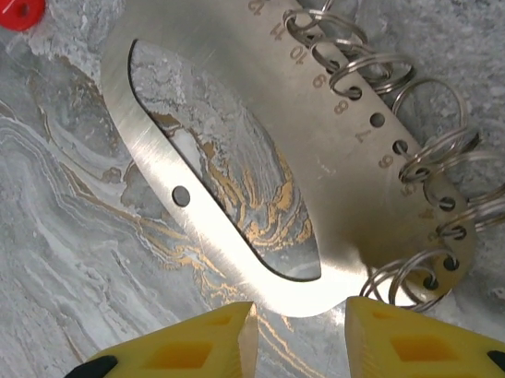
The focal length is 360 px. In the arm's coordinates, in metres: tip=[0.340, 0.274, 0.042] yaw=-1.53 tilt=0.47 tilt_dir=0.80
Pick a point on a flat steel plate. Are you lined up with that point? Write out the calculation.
Flat steel plate: pixel (222, 114)
Spot straight below the gripper: (326, 279)
Gap right in the image ≈ -0.035 m
Gap up in the image ≈ 0.054 m
Image right, in the arm's axes = (cos(yaw), sin(yaw)) = (cos(-1.53), sin(-1.53)) = (0.041, -0.999)
Image up, in the arm's axes = (-sin(yaw), cos(yaw)) = (0.999, 0.041)
Move = gap right * image right + gap up * image up = -0.035 * (0.041, -0.999) + 0.054 * (0.999, 0.041) = (0.053, 0.037) m
Goal = tip + move = (0.340, 0.274) + (0.053, 0.037) = (0.393, 0.311) m
Length of the move = sqrt(0.053^2 + 0.037^2) = 0.065 m
Lined up (within 0.02 m)? 0.065 >= 0.02, so no
